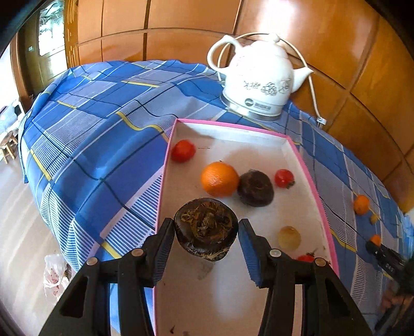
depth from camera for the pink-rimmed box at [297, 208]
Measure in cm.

around 18.6 cm

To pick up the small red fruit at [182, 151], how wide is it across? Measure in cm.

around 2.6 cm

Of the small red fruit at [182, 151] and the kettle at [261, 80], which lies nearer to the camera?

the small red fruit

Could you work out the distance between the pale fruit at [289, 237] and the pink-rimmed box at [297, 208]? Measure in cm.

around 6.5 cm

